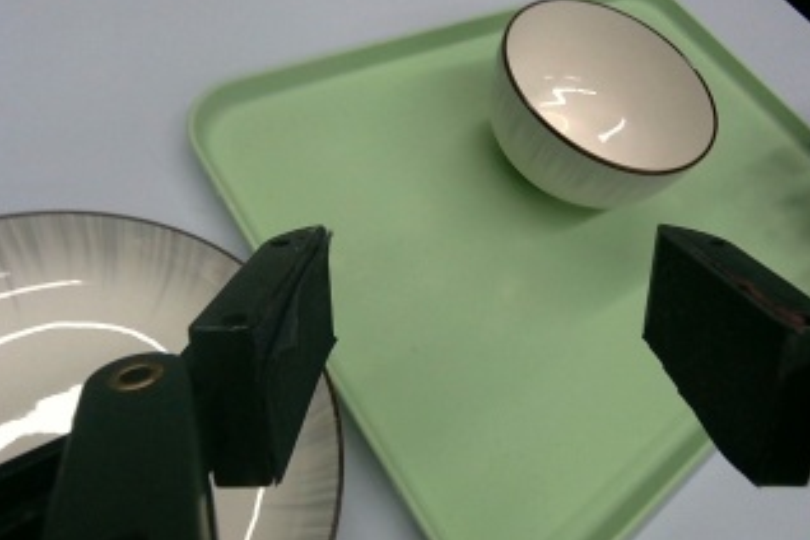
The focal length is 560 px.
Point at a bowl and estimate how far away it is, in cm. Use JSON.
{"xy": [604, 120], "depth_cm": 31.7}
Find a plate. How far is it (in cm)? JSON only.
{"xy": [42, 294], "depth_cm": 20.0}
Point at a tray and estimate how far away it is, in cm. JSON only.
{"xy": [533, 434], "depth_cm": 23.4}
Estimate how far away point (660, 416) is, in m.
0.255
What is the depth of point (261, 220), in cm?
24.9
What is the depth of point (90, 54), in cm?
27.0
